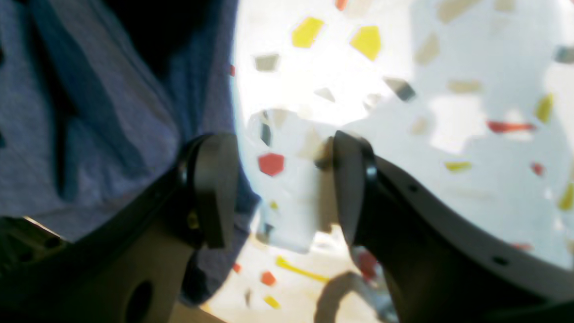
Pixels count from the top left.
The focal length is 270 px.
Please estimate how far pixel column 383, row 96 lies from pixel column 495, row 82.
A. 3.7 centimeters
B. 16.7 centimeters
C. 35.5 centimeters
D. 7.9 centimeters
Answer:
A
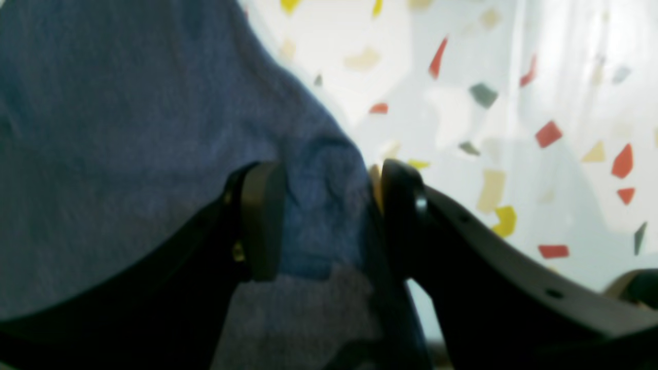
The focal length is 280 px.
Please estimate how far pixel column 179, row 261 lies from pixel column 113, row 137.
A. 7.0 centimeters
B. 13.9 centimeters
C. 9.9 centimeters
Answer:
C
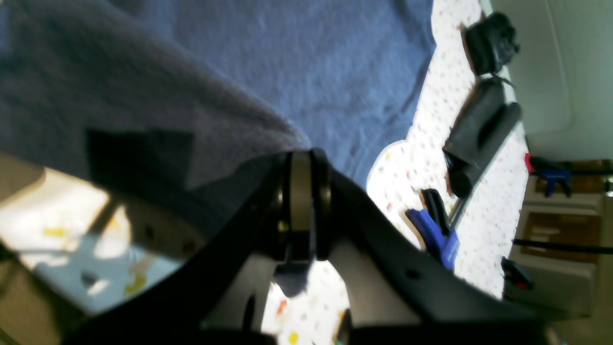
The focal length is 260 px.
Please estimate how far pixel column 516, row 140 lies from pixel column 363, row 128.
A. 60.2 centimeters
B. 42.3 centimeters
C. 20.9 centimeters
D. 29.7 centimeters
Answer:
A
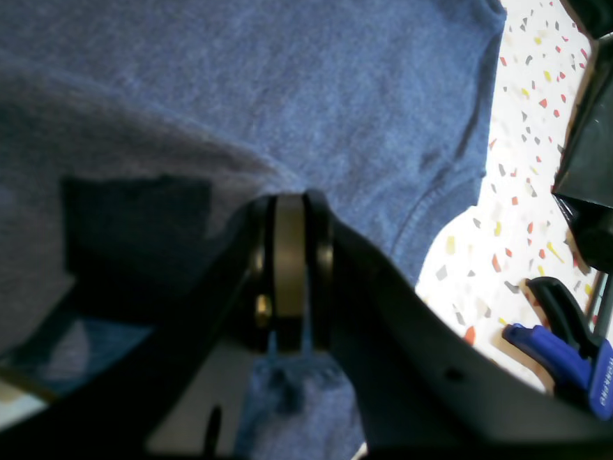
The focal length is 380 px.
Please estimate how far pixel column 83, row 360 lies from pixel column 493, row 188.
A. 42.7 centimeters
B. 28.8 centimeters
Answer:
B
